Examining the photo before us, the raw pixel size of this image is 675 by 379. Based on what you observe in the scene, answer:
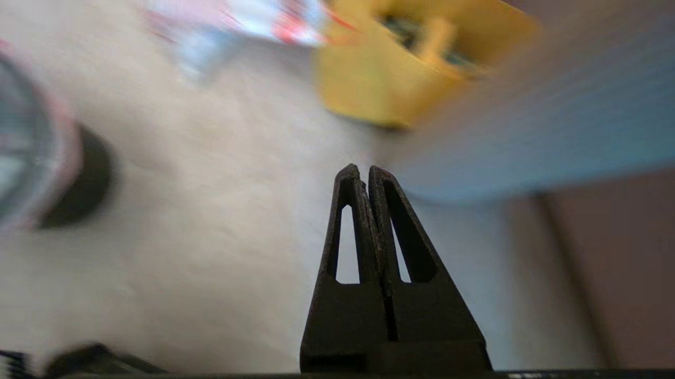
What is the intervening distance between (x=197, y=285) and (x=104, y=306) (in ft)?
0.53

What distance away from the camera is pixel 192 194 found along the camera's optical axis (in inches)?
26.75

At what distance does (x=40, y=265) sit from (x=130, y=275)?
150mm

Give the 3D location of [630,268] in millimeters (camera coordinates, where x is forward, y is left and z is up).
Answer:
(651, -564, -152)

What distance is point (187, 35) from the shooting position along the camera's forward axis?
2.105 feet

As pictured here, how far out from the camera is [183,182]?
680mm

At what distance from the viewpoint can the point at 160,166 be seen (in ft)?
2.22

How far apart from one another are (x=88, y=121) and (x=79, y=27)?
193 mm

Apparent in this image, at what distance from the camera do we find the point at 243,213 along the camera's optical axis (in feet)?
2.27

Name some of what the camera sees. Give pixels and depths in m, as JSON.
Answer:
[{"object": "bin", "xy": [77, 181], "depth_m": 0.509}]

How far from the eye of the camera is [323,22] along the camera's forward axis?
592 mm

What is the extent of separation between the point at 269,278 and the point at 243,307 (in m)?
0.07

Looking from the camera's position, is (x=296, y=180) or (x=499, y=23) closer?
(x=499, y=23)

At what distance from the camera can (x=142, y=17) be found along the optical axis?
704 millimetres

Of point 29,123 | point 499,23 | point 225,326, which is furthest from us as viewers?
point 225,326

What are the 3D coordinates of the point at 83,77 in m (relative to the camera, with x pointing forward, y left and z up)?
(0.670, 0.498, 0.220)

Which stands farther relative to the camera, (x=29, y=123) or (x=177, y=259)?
(x=177, y=259)

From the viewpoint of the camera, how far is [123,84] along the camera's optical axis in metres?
0.68
